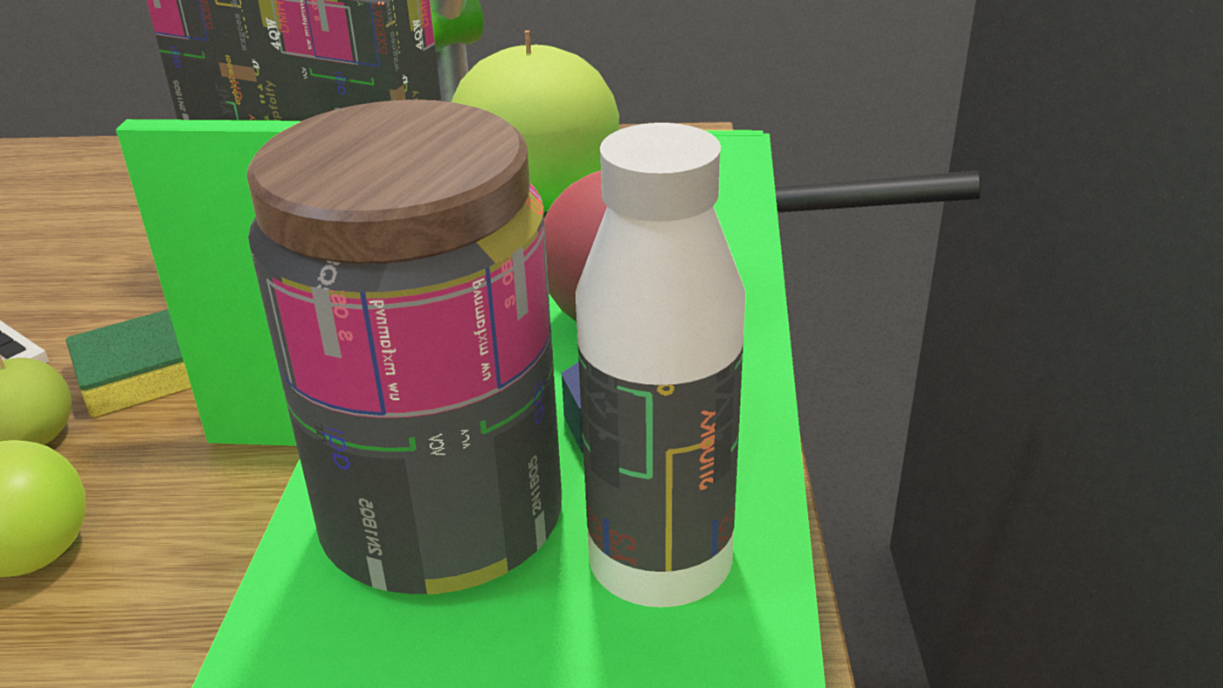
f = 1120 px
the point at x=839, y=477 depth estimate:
1753 millimetres
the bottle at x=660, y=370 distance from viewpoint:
290 millimetres
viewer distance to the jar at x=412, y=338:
286 millimetres
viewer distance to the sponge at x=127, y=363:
824 millimetres
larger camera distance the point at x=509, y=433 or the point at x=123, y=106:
the point at x=123, y=106
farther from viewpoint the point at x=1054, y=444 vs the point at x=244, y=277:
the point at x=1054, y=444
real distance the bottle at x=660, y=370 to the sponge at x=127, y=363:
650 millimetres
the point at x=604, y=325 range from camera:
289 millimetres
